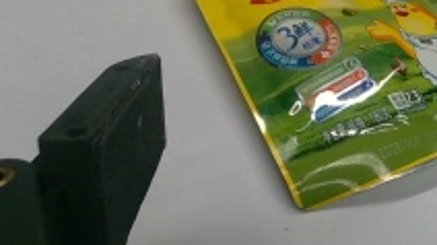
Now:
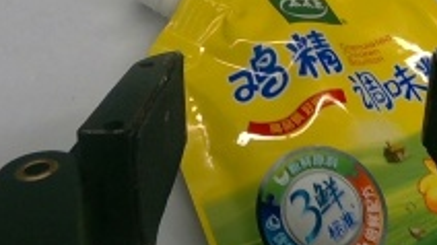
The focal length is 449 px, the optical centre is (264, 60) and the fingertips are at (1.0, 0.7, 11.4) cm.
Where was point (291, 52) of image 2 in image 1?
out of view
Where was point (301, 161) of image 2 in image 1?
[285, 14]
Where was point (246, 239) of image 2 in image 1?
[250, 55]
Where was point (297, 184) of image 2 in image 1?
[282, 25]
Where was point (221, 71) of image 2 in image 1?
out of view
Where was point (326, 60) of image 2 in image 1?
out of view
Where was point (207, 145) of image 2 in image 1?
[224, 14]
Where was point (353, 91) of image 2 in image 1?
out of view
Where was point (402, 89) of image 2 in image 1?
out of view
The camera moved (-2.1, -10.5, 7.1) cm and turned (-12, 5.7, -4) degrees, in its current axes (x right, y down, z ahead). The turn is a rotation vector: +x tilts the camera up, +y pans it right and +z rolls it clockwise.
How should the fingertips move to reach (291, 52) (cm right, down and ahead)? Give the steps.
Same point in image 1: out of view, so can't triangulate
Estimated depth ≈ 17.6 cm
Right of the camera = (x - centre x) * depth / focal length = (291 - 264) * 17.6 / 449 = 1.1 cm
Down from the camera = (y - centre y) * depth / focal length = (52 - 60) * 17.6 / 449 = -0.3 cm
Offset = (right, down, depth) - fingertips = (1.1, -0.3, 17.6) - (1.0, 0.7, 11.4) = (0.1, -1.0, 6.2) cm
Between the fingers? no
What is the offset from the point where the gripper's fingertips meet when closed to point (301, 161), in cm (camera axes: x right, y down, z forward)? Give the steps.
Same point in image 1: (285, 14)
Lens distortion: small
Corrected for the turn = (285, 14) rotated by (12, -5.7, 4) degrees = (247, -84)
Disparity in y = -84 - 161 = -245 px
Pixels from centre = -84 - 60 = -144 px
Depth = (focal length * move down - pixels from centre * move ahead) / disparity = (449 * (-10.5) - (-144) * 7.1) / (-245) = (-4714.5 - (-1022.4)) / (-245) = -3692.1 / (-245) = 15.1 cm
Right of the camera = (x - centre x) * depth / focal length = (301 - 264) * 15.1 / 449 = 1.2 cm
Down from the camera = (y - centre y) * depth / focal length = (161 - 60) * 15.1 / 449 = 3.4 cm
Offset = (right, down, depth) - fingertips = (1.2, 3.4, 15.1) - (1.0, 0.7, 11.4) = (0.2, 2.7, 3.7) cm
Between the fingers? no
